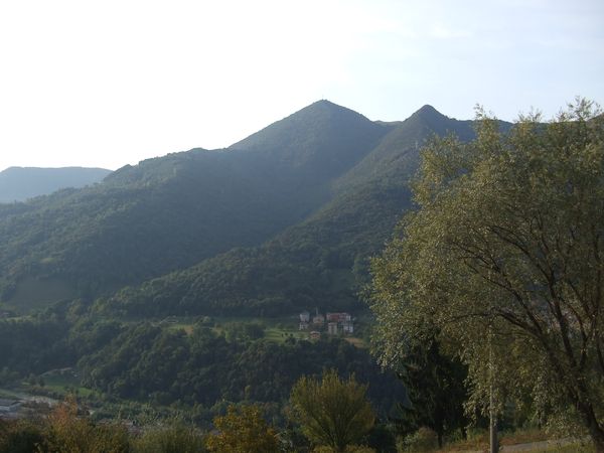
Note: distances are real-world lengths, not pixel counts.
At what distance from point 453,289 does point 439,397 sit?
12.2 metres

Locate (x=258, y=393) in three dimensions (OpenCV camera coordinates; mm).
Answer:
(-4331, 16477, 57031)

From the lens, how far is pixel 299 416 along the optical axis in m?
20.9

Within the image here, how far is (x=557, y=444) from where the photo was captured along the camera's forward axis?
13.3 meters

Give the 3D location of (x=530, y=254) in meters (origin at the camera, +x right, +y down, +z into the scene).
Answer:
(3.98, 0.48, 10.06)

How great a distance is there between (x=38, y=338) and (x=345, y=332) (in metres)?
39.7

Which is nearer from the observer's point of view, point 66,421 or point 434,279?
point 434,279

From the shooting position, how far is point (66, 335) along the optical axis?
76.8 meters

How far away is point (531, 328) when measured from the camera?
33.4 ft

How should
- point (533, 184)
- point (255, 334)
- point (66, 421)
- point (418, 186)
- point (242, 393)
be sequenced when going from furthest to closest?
point (255, 334) > point (242, 393) > point (66, 421) > point (418, 186) > point (533, 184)

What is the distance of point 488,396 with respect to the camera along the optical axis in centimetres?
1134

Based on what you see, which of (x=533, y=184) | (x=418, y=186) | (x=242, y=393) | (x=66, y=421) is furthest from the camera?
(x=242, y=393)

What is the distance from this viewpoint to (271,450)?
46.3 ft

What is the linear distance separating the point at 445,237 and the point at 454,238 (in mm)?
168

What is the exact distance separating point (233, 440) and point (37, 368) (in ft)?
214

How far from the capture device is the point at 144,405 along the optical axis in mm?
58031

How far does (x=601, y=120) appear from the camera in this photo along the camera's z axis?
10.5m

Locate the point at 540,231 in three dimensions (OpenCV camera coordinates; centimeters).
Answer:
(409, 8, 990)

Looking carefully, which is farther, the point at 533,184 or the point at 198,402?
the point at 198,402

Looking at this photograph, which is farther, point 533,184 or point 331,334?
point 331,334

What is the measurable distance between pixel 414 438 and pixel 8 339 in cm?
6578

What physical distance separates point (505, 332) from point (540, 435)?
884 centimetres

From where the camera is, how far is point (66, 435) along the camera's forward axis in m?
14.6
